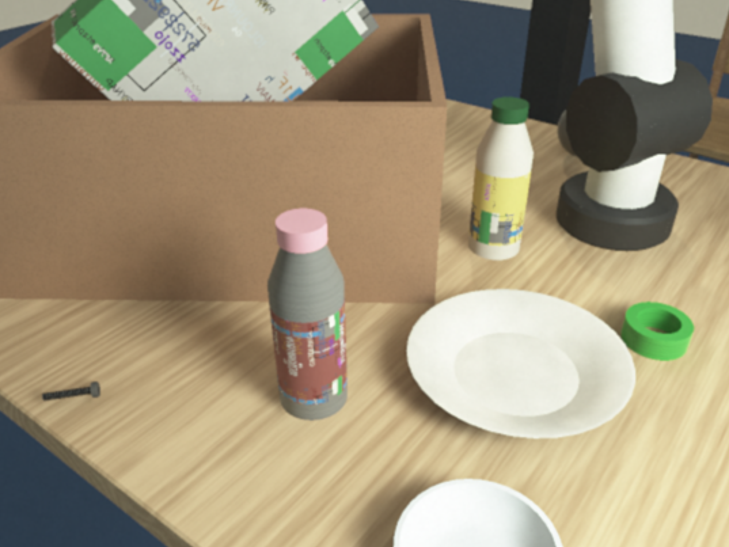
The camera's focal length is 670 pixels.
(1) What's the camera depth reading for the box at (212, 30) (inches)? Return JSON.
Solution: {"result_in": 21.7}
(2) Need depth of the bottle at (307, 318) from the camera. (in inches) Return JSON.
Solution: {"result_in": 16.1}
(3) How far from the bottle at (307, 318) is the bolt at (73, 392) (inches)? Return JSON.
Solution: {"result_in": 7.4}
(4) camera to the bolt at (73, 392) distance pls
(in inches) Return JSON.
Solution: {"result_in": 18.6}
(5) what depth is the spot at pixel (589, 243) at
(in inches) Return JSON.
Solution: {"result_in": 25.0}
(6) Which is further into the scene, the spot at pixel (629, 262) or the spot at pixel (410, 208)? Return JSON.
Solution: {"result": "spot at pixel (629, 262)"}
